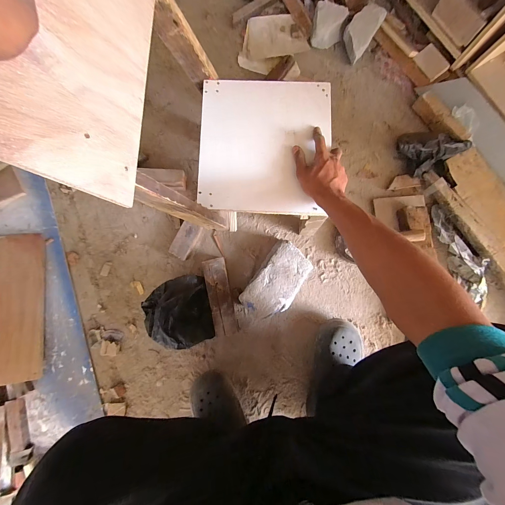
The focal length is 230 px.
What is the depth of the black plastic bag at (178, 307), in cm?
58.6
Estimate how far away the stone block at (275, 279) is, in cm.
62.5
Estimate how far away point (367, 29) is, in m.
0.69
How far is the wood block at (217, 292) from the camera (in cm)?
63.1
